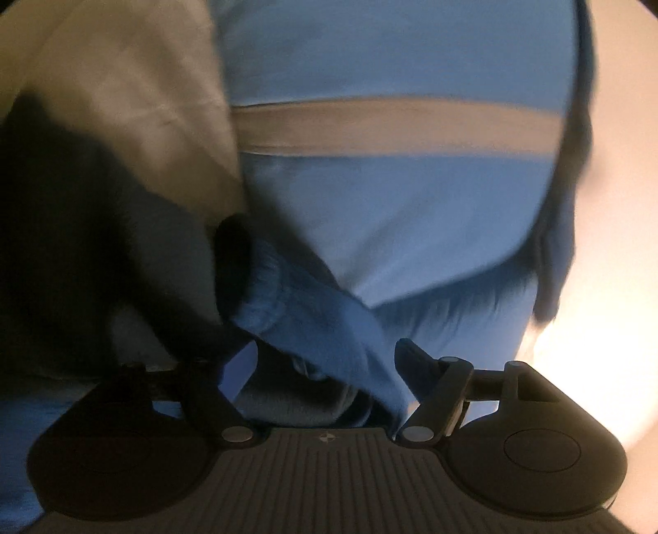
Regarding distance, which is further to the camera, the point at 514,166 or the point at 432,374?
the point at 514,166

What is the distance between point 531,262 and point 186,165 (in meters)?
0.373

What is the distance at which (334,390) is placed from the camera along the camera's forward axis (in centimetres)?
14.0

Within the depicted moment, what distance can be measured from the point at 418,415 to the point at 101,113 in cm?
16.4

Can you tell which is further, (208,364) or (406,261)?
(406,261)

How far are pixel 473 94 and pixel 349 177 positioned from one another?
109 mm

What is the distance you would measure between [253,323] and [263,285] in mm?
16

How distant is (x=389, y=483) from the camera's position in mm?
47

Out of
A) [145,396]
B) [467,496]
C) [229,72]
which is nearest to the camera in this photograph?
[467,496]

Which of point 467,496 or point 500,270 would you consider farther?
point 500,270

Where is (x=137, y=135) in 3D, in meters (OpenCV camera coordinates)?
(-0.090, -0.068, 0.116)

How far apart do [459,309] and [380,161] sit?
0.205m

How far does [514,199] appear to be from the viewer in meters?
0.254

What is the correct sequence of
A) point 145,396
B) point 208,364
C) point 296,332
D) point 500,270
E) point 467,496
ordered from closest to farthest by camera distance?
1. point 467,496
2. point 145,396
3. point 208,364
4. point 296,332
5. point 500,270

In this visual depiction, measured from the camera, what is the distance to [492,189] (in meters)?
0.233

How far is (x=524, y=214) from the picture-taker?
279 mm

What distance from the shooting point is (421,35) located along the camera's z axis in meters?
0.135

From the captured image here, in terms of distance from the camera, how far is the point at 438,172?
0.684ft

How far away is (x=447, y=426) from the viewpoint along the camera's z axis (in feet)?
0.209

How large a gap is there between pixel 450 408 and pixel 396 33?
18.9 centimetres

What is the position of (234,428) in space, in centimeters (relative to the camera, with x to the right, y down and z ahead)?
(-2.1, 3.5, 6.2)

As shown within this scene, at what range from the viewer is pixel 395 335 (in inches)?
12.41

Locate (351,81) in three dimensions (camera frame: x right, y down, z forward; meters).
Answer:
(0.015, -0.118, 0.157)
